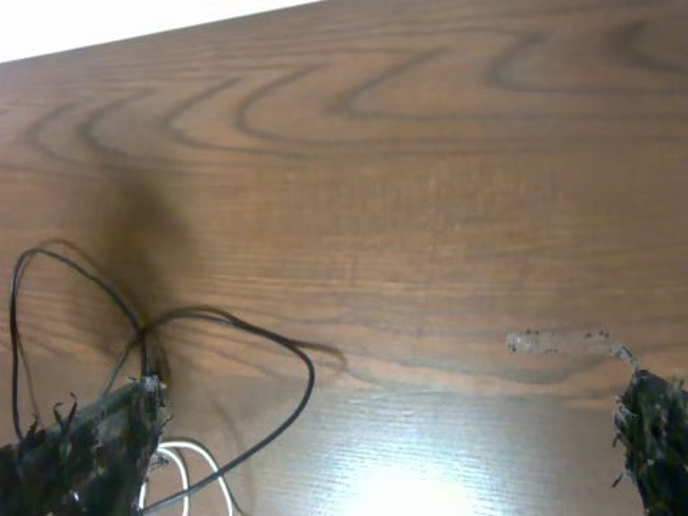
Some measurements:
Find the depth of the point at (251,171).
45.1cm

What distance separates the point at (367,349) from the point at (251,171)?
20.1cm

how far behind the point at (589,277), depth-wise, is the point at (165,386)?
13.6cm

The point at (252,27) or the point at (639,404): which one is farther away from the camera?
the point at (252,27)

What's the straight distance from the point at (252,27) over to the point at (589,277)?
38.6cm

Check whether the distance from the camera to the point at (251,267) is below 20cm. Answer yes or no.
no

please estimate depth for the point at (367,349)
39.3cm

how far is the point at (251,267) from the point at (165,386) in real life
14.8cm

